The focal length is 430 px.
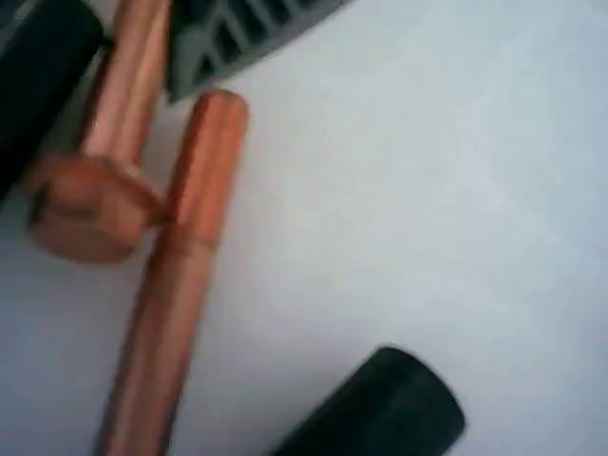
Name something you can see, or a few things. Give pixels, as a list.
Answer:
- copper bolt (181, 286)

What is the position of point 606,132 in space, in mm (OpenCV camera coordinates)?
(113, -33, 158)

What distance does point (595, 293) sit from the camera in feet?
0.574

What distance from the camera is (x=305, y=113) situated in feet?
0.557

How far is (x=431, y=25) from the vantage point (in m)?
0.157

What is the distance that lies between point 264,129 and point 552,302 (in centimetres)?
13.7

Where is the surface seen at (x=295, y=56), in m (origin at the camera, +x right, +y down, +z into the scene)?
(-0.001, -0.062, 0.163)

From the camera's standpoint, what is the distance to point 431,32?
0.157 meters

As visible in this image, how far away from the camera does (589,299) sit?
0.577 feet

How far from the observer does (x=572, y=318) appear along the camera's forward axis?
179 millimetres

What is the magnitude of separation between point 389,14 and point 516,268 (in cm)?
11.1

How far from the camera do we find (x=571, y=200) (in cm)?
16.7

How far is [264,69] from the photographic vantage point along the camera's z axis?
0.165 m
